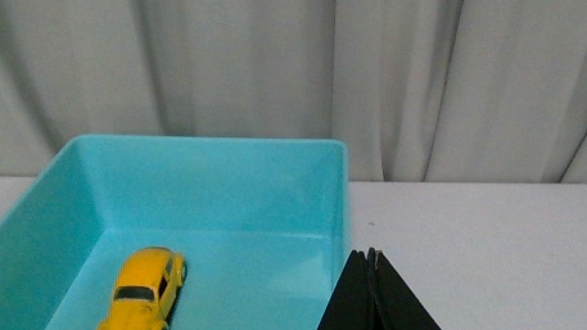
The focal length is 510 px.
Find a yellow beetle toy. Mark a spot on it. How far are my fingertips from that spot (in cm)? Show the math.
Where the fingertips would meet: at (355, 254), depth ≈ 10.2 cm
Yellow beetle toy: at (140, 302), depth ≈ 37.8 cm
Ahead = object depth − fingertip depth = 37.8 − 10.2 = 27.6 cm
Right of the fingertips ≈ -13.4 cm
Down from the fingertips ≈ 9.4 cm
Distance = √(ahead² + right² + down²) = √(27.6² + (-13.4)² + 9.4²) = 32.1 cm
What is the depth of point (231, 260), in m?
0.459
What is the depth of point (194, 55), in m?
0.476
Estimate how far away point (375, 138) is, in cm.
52.6
